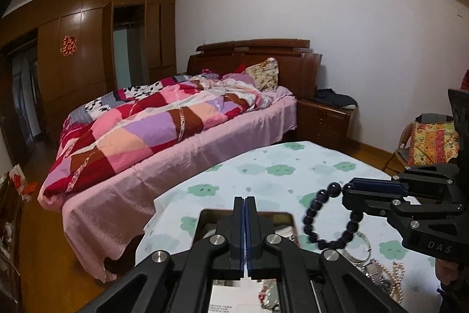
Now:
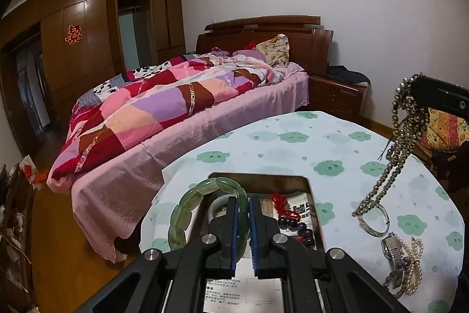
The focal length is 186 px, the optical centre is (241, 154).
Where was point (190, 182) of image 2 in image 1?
[182, 215]
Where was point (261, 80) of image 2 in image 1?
[250, 105]
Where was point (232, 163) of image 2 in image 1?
[222, 196]
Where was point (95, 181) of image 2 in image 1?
[86, 202]
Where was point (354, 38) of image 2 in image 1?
[342, 61]
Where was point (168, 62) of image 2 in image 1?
[160, 82]
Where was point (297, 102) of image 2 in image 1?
[285, 127]
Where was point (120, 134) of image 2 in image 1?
[110, 157]
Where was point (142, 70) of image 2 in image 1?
[133, 89]
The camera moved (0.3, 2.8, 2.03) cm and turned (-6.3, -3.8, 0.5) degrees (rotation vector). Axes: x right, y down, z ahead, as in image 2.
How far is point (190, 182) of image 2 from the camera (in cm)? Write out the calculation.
Same point in image 1: (182, 215)
Lens distortion: too large to triangulate
Depth ≈ 31.5 cm
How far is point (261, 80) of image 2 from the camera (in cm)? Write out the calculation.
Same point in image 1: (250, 105)
Lens distortion: small
Without the rotation = (250, 105) rotated by (6.3, 3.8, -0.5) degrees = (262, 82)
Parallax in y = 82 − 80 = 2 px, too small to triangulate
Depth ≈ 128.7 cm
